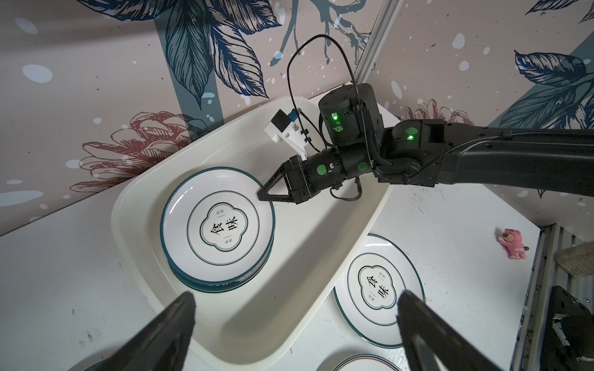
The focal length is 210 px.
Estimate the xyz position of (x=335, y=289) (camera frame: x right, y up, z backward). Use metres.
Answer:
(0.070, -0.178, -0.368)

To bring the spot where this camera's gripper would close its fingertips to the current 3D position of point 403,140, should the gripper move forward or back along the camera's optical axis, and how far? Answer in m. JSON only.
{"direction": "forward", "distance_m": 0.175}

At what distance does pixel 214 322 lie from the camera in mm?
317

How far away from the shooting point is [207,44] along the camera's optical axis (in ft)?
1.253

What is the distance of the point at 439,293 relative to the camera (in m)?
0.416

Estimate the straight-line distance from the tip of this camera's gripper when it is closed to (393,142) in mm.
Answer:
250

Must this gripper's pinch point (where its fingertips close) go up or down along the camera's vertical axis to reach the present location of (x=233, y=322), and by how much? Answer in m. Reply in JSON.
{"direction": "down", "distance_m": 0.154}

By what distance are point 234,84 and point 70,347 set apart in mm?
485

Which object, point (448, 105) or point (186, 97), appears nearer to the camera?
point (186, 97)

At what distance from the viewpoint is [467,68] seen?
571 millimetres

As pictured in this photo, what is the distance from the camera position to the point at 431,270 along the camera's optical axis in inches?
17.30

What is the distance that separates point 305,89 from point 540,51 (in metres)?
0.551

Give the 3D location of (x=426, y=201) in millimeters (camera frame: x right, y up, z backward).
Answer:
(339, -49, -540)

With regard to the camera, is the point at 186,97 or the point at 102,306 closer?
the point at 102,306

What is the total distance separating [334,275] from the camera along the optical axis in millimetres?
304

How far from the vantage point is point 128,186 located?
0.318 m

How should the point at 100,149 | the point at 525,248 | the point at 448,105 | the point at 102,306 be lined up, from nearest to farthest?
the point at 102,306, the point at 100,149, the point at 525,248, the point at 448,105

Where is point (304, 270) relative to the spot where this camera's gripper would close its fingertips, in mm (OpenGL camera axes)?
(17, -104, -294)

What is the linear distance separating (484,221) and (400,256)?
0.300 metres

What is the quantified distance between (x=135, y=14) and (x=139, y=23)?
0.035 ft

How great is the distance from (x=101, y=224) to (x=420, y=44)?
2.916ft

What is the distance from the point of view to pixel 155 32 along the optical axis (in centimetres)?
31.8

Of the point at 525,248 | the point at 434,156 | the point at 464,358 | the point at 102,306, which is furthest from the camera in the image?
the point at 525,248

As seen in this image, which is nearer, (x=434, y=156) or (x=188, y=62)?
(x=434, y=156)

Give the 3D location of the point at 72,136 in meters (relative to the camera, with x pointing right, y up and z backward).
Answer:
(-0.351, 0.065, -0.327)

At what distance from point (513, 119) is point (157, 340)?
81.2cm

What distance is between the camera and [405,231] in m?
0.480
